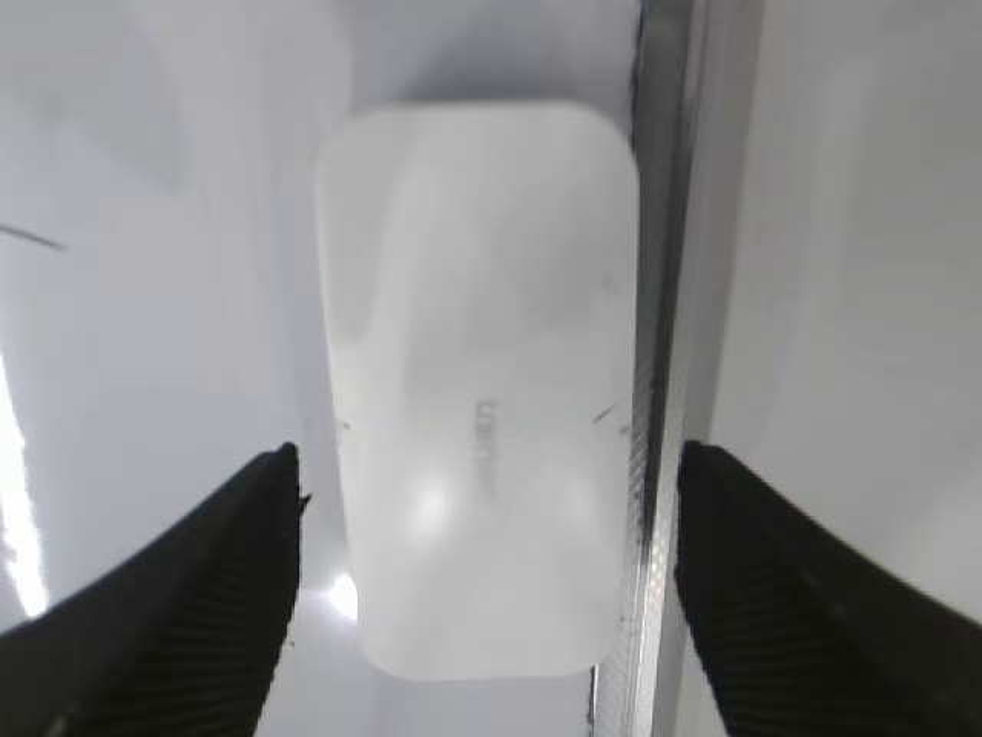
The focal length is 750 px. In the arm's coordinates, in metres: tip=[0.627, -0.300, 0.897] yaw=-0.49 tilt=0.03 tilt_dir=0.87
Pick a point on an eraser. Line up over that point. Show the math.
Eraser: pixel (477, 384)
Going straight down, the gripper lands at: (483, 409)
Offset right in the image: about -0.001 m
Offset up in the image: about 0.005 m
Image right, in the arm's axes = (cos(yaw), sin(yaw)) = (cos(-0.49), sin(-0.49)) = (0.882, -0.471)
Image up, in the arm's axes = (-sin(yaw), cos(yaw)) = (0.471, 0.882)
Move = offset right * image right + offset up * image up = -0.001 * (0.882, -0.471) + 0.005 * (0.471, 0.882) = (0.001, 0.005) m
New position = tip + move = (0.627, -0.300) + (0.001, 0.005) = (0.628, -0.295) m
Distance to move = sqrt(0.001^2 + 0.005^2) = 0.005 m
Lined up before the move (within 0.02 m)? 0.005 < 0.02, so yes
